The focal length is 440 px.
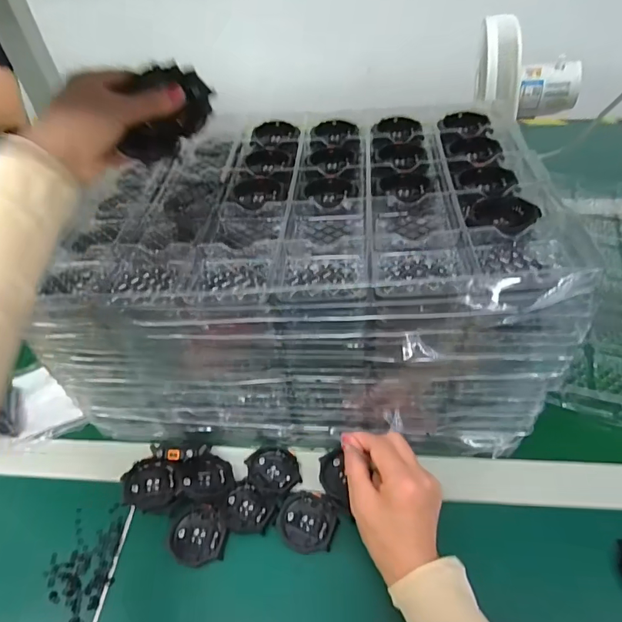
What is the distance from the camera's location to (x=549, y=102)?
1038mm

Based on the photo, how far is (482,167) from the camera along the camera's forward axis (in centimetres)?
40.4

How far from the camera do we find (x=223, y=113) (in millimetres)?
1074

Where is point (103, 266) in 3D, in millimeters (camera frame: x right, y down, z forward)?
(-172, -37, 362)

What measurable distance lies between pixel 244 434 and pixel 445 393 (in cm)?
21.4

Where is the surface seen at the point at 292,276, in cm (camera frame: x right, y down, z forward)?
(-1.4, -2.6, 33.0)

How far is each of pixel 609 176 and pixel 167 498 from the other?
2.648 ft

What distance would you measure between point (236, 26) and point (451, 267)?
0.93m

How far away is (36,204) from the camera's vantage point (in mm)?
277

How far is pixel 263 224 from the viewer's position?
0.39m

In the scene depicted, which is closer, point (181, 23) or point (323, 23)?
point (181, 23)

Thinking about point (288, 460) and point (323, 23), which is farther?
point (323, 23)

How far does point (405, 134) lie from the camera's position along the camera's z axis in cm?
48.0

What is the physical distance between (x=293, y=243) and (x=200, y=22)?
32.92 inches

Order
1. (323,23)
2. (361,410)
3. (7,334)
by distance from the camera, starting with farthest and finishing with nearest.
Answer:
(323,23)
(361,410)
(7,334)

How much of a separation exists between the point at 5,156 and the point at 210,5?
0.86 metres

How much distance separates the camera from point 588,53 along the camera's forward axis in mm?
963

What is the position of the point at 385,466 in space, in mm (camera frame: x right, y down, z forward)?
(59, 123, 345)

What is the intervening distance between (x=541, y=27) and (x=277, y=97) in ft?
2.08

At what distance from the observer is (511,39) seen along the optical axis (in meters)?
0.94

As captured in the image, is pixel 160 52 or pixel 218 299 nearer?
pixel 218 299

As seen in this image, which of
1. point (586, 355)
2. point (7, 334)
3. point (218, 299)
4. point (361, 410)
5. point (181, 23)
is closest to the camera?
point (7, 334)

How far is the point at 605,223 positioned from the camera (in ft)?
2.21
